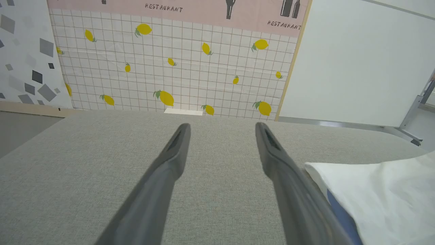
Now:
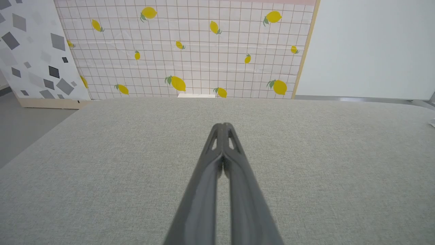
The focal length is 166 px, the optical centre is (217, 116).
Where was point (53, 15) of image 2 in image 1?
[45, 21]
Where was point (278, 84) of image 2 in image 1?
[263, 106]
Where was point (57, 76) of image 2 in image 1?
[40, 81]
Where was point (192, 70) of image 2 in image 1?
[181, 87]
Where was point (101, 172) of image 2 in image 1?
[84, 187]
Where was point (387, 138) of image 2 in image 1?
[359, 162]
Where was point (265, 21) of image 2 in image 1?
[253, 48]
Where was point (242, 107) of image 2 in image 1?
[229, 127]
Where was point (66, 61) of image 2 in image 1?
[52, 67]
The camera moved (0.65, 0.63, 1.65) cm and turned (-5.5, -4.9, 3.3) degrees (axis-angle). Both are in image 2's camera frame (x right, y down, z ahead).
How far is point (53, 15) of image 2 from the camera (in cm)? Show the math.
In image 1: (45, 21)
Lens distortion: too large to triangulate
Depth by eye ≈ 77.6 cm
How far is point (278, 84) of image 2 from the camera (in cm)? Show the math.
In image 1: (263, 106)
Lens distortion: small
Without the rotation = (263, 106) rotated by (5.5, 4.9, -3.3) degrees = (278, 86)
Disparity in y = 86 - 84 = 2 px, too small to triangulate
Depth by eye ≈ 96.2 cm
